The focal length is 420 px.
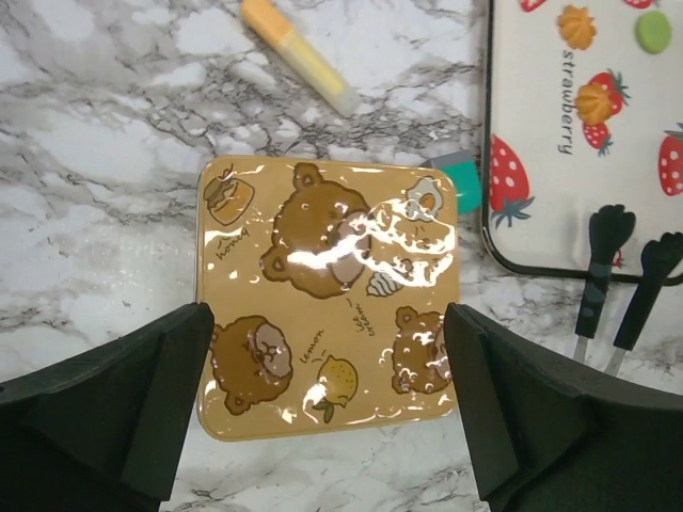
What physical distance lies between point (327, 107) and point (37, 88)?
8.26 inches

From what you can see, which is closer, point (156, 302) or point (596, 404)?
point (596, 404)

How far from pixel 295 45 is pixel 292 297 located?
202 millimetres

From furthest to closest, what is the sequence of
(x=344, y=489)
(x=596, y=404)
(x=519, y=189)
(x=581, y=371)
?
(x=519, y=189)
(x=344, y=489)
(x=581, y=371)
(x=596, y=404)

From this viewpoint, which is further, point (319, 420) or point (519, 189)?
point (519, 189)

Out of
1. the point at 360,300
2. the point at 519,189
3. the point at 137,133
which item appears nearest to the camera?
the point at 360,300

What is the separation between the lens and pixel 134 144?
30.7cm

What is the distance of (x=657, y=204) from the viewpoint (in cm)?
44.4

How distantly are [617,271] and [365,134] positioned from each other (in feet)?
0.947

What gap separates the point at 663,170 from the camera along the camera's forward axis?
1.472 ft

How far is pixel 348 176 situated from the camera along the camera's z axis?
288 mm

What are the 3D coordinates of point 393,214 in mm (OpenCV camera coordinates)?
(34, -32, 295)

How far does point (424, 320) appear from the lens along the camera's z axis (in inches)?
11.70

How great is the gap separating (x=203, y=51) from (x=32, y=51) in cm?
11.5

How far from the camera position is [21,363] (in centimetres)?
27.9

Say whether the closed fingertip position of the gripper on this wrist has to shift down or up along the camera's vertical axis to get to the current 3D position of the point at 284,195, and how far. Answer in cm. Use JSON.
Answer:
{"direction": "up", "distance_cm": 6.2}

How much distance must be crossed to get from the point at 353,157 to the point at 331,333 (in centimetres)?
15.6

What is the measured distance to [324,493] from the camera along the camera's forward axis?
33.1 centimetres

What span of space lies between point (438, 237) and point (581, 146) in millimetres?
230

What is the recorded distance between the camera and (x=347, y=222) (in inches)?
11.24

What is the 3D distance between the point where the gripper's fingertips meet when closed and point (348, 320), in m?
0.135

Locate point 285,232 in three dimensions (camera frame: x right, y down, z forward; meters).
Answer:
(-0.039, -0.019, 0.273)

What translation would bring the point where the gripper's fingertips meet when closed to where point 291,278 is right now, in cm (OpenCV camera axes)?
(-2.8, -0.7, 12.3)

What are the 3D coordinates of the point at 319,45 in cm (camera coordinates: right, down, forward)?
(-2.2, -18.3, 35.2)

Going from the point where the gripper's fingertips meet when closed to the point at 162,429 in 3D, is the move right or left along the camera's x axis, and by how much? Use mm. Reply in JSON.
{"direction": "left", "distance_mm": 42}

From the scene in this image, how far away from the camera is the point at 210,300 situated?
258mm

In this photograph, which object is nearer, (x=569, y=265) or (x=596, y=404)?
(x=596, y=404)
